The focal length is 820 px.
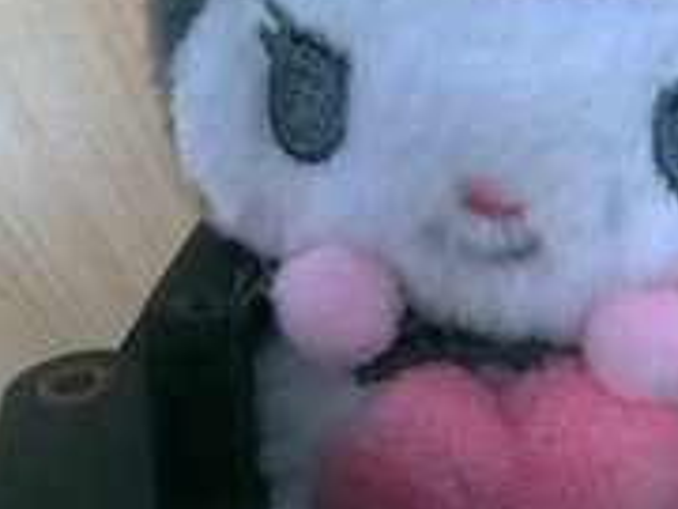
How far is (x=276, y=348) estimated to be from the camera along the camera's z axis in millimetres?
80

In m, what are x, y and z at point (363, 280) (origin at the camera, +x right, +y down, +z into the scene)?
(0.002, 0.002, 0.071)

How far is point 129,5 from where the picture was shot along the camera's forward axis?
0.660 feet

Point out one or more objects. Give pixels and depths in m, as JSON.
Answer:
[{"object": "plush doll", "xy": [532, 164], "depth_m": 0.064}]

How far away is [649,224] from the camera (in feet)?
0.215

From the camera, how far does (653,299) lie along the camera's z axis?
0.222 feet

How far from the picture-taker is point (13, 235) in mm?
211

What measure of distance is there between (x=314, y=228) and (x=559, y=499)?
0.030m

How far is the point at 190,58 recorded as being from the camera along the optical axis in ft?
0.234

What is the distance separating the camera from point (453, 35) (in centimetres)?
6.2

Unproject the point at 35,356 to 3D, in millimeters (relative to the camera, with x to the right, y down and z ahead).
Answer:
(-74, 24, 213)

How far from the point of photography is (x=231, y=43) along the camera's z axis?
2.72 inches

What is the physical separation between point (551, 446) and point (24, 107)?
17.7 cm

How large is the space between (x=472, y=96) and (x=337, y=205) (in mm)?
15
